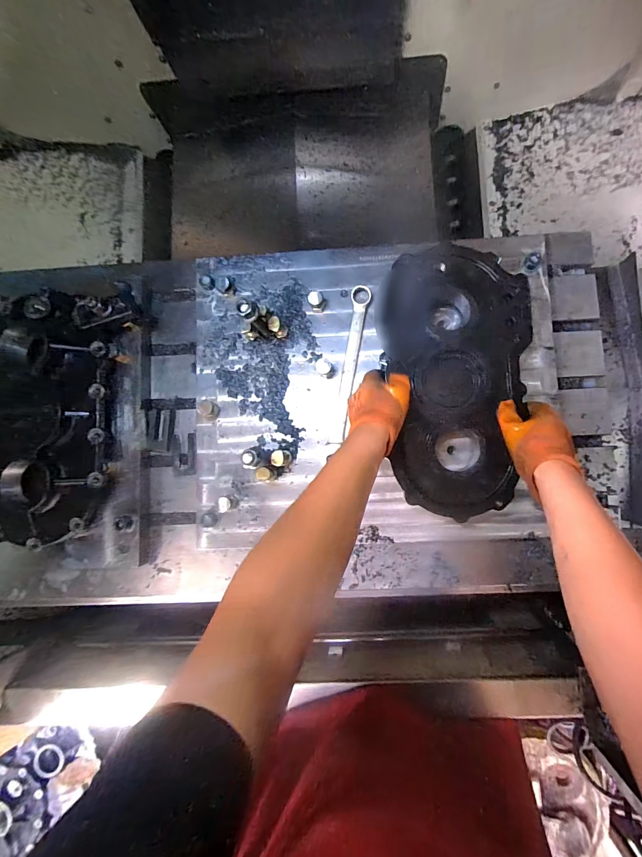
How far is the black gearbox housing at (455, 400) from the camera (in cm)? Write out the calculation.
Opposite edges: (457, 245), (457, 522)
Physical span ≈ 43.5 cm
Apparent span = 522 − 245 = 277 px
Focal length ≈ 360 px
Depth = focal length × physical span ÷ apparent span = 360 × 43.5 ÷ 277 = 56.5 cm
